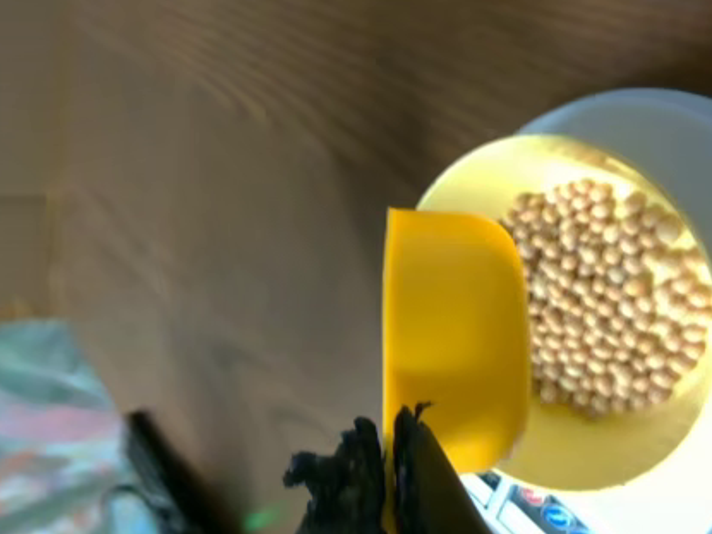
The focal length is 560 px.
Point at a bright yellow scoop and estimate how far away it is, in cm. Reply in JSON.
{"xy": [457, 368], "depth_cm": 11.5}
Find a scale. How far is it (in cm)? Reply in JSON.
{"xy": [625, 533], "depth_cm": 23.3}
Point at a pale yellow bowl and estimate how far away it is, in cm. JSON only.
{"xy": [575, 452], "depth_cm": 19.9}
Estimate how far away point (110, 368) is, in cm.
73.0
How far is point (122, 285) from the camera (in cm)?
67.3
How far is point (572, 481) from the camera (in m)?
0.184
